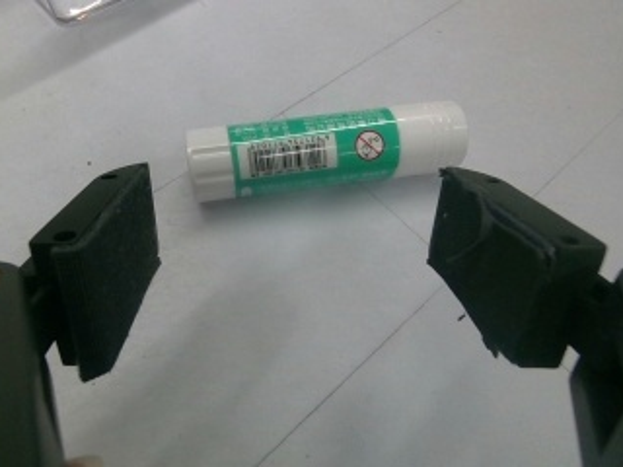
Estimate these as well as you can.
width across the white-capped green plastic tube at column 277, row 156 ... 23 mm
max dimension of the white-capped green plastic tube at column 277, row 156 ... 95 mm
sensor-to-white-capped green plastic tube at column 277, row 156 distance ... 137 mm
